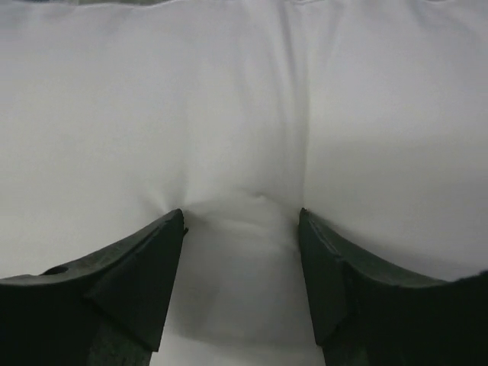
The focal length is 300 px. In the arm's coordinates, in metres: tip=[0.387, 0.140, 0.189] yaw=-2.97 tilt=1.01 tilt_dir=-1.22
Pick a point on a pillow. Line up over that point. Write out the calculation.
Pillow: pixel (397, 179)
Going straight down, the gripper lands at: (239, 218)
Error right in the picture ≈ 0.074 m
Error up in the picture ≈ 0.020 m
Picture right, in the arm's axes = (cos(yaw), sin(yaw)) = (cos(-2.97), sin(-2.97)) = (-0.985, -0.171)
Picture up, in the arm's axes = (-sin(yaw), cos(yaw)) = (0.171, -0.985)
Move = error right × picture right + error up × picture up = 0.074 × (-0.985, -0.171) + 0.020 × (0.171, -0.985) = (-0.069, -0.032) m
New position = tip + move = (0.387, 0.140) + (-0.069, -0.032) = (0.318, 0.108) m
Length of the move = √((-0.069)² + (-0.032)²) = 0.076 m
Lined up already (within 0.02 m)? 0.076 ≥ 0.02, so no
